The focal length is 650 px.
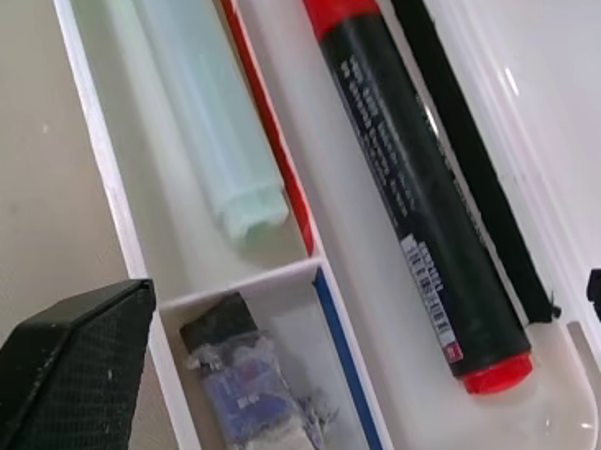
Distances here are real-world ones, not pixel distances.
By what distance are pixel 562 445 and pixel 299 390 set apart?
0.06m

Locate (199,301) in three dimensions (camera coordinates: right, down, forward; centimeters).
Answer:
(-2.0, 1.5, 12.9)

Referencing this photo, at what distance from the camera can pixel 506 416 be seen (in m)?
0.14

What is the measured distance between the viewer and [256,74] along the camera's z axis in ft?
0.48

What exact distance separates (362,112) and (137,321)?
7.7 cm

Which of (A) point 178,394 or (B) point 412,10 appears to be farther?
(B) point 412,10

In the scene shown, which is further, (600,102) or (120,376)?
(600,102)

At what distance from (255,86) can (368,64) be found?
0.086 feet

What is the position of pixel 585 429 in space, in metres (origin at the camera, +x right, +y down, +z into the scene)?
(0.063, 0.045, 0.140)

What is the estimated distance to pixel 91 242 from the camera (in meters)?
0.14

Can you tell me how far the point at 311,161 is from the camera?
6.10 inches

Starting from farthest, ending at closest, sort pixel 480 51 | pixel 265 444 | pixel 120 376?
1. pixel 480 51
2. pixel 265 444
3. pixel 120 376

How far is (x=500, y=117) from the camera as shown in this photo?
14.7 cm

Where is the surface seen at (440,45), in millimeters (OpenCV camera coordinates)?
(33, -42, 151)

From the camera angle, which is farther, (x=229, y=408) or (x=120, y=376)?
(x=229, y=408)

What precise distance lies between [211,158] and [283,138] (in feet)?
0.06

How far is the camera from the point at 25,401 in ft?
0.21

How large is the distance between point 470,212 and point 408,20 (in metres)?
0.05

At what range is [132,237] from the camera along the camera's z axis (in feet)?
0.44

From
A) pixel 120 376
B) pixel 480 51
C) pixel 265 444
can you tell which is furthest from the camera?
pixel 480 51

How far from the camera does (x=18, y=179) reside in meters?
0.15

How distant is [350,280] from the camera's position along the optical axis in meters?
0.15
